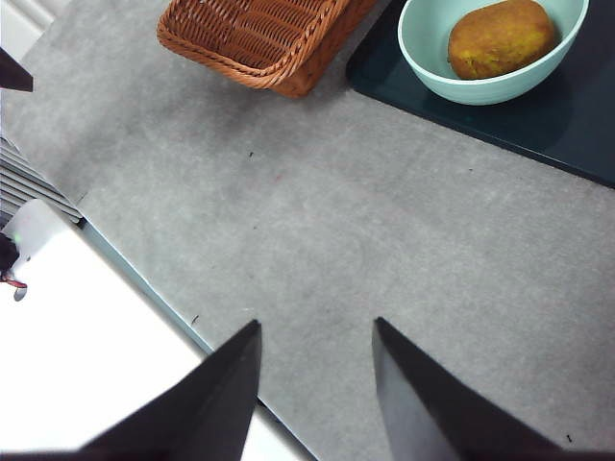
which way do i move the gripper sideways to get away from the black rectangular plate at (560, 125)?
left
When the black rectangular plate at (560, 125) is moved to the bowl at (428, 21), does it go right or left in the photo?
left
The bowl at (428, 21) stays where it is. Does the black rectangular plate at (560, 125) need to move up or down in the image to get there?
up
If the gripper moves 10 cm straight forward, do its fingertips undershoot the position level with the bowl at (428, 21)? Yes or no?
Yes.
